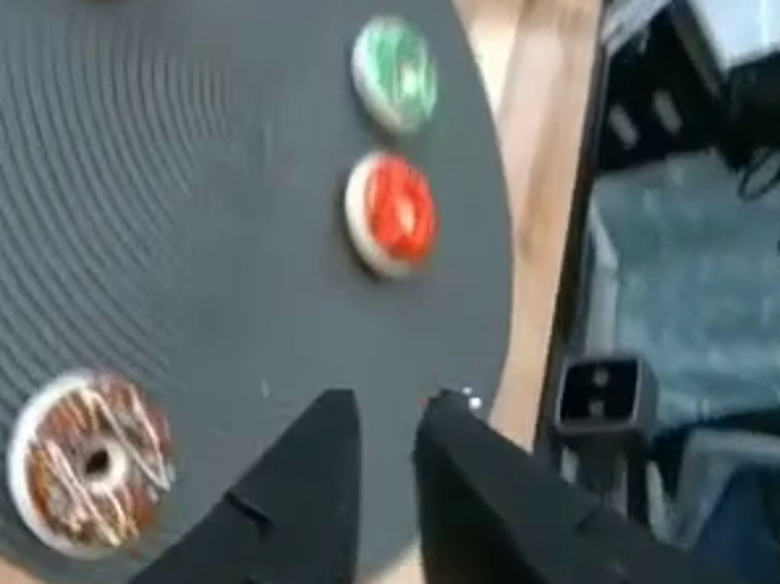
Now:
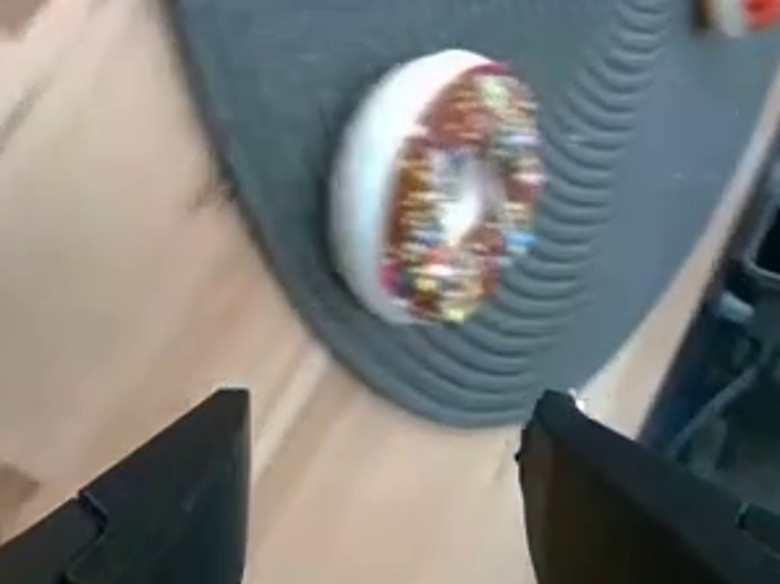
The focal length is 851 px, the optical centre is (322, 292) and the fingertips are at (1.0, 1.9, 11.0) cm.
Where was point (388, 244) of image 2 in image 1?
[39, 510]
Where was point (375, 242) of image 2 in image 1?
[31, 511]
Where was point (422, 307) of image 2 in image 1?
[83, 542]
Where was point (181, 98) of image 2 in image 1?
out of view
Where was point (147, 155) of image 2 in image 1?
out of view
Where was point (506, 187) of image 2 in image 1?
[136, 448]
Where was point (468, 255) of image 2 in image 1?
[115, 500]
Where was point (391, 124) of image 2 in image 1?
[23, 437]
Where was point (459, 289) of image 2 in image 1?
[110, 524]
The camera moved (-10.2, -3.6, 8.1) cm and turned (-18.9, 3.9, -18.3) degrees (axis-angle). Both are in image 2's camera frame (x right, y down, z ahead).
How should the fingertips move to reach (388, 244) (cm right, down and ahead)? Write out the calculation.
Match in image 1: (39, 510)
Lens distortion: small
Without the rotation = (39, 510) rotated by (18.9, -3.9, 18.3) degrees = (-33, 121)
Disparity in x = -33 - 388 = -421 px
Pixels from centre = -33 - 322 = -355 px
Depth = (focal length * move right - pixels from centre * move ahead) / disparity = (851 * (-10.2) - (-355) * 8.1) / (-421) = (-8680.2 - (-2875.5)) / (-421) = -5804.7 / (-421) = 13.8 cm
Right of the camera = (x - centre x) * depth / focal length = (388 - 322) * 13.8 / 851 = 1.1 cm
Down from the camera = (y - centre y) * depth / focal length = (244 - 292) * 13.8 / 851 = -0.8 cm
Offset = (right, down, depth) - fingertips = (1.1, -0.8, 13.8) - (1.0, 1.9, 11.0) = (0.1, -2.7, 2.8) cm
If I closed now, would that point be between the fingertips? no
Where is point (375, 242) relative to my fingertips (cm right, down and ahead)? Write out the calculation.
Match in image 1: (31, 511)
Lens distortion: small
Without the rotation = (31, 511) rotated by (18.9, -3.9, 18.3) degrees = (-42, 119)
Disparity in x = -42 - 375 = -417 px
Pixels from centre = -42 - 322 = -364 px
Depth = (focal length * move right - pixels from centre * move ahead) / disparity = (851 * (-10.2) - (-364) * 8.1) / (-417) = (-8680.2 - (-2948.4)) / (-417) = -5731.8 / (-417) = 13.7 cm
Right of the camera = (x - centre x) * depth / focal length = (375 - 322) * 13.7 / 851 = 0.9 cm
Down from the camera = (y - centre y) * depth / focal length = (242 - 292) * 13.7 / 851 = -0.8 cm
Offset = (right, down, depth) - fingertips = (0.9, -0.8, 13.7) - (1.0, 1.9, 11.0) = (-0.1, -2.7, 2.7) cm
If I closed now, would that point be between the fingertips? no
